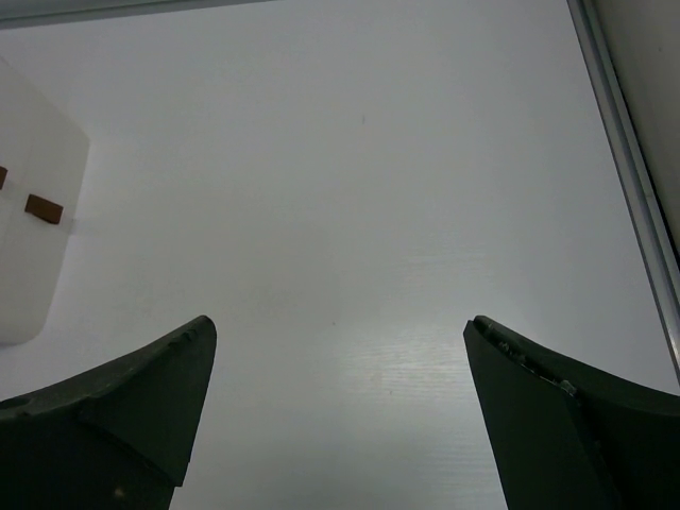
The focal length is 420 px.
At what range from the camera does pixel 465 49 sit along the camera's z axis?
521 millimetres

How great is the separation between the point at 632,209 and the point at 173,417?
484 mm

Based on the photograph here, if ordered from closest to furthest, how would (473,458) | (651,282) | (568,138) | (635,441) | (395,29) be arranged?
(635,441)
(473,458)
(651,282)
(568,138)
(395,29)

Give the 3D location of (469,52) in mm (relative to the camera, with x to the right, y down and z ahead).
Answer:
(155, -257, 520)

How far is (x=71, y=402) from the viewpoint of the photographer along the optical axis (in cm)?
7.4

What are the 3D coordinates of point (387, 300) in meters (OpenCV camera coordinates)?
(0.042, 0.042, 0.416)

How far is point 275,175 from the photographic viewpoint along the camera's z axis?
0.475 meters

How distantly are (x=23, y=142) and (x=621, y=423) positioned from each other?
1.761 feet

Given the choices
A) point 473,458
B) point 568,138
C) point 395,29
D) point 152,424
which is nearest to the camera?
point 152,424

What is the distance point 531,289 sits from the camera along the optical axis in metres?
0.408

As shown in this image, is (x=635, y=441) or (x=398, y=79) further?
(x=398, y=79)

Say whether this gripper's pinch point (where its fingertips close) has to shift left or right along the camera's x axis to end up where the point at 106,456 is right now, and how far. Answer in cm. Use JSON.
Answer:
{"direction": "left", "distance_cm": 4.4}

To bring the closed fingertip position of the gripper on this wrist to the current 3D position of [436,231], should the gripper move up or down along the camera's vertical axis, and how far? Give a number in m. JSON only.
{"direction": "up", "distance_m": 0.051}

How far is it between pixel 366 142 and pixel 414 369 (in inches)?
10.08

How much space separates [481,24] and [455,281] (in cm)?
35.1

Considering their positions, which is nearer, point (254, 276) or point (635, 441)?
point (635, 441)

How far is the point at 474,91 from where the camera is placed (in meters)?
0.495

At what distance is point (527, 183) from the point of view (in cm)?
44.7

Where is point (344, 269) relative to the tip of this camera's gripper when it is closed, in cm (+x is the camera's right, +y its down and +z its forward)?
(0.2, -1.1, 28.1)

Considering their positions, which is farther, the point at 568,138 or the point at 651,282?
the point at 568,138

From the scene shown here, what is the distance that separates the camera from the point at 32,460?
6.1 cm

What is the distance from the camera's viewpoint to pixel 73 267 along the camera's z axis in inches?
17.95

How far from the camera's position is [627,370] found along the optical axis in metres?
0.377

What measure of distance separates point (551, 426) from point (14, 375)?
513 millimetres

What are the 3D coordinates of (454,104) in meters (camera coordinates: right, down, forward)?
(0.128, -0.180, 0.490)

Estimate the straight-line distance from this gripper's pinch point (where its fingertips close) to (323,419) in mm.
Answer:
268

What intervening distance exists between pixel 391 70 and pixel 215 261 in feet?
1.033
